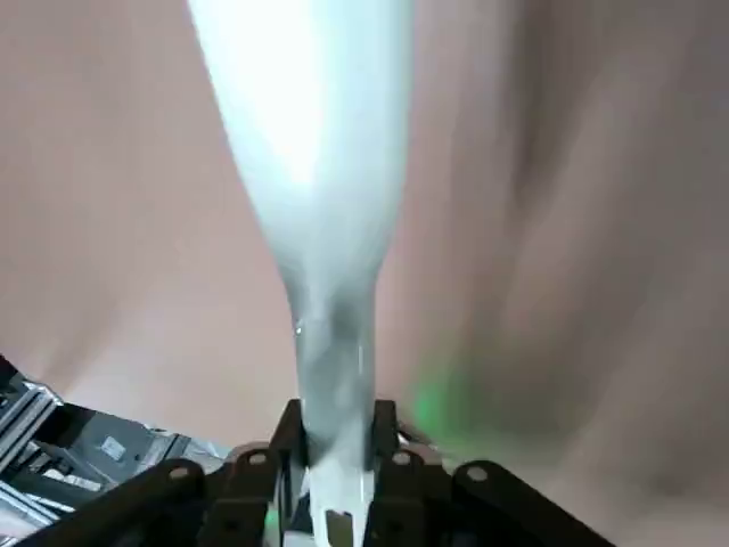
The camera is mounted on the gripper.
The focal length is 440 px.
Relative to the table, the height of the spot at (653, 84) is 0.0 centimeters.
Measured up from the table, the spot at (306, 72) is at 18.3 centimeters.
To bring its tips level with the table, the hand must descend 18.9 centimeters.
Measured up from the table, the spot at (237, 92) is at 18.5 centimeters.
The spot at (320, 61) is 18.1 centimeters above the table.
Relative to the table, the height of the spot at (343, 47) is 17.8 centimeters.
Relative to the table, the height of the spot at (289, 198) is 18.8 centimeters.
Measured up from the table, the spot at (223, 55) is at 18.3 centimeters.
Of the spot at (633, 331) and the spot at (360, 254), the spot at (633, 331) is lower.
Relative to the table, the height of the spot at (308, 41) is 18.1 centimeters.
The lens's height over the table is 25.9 centimeters.
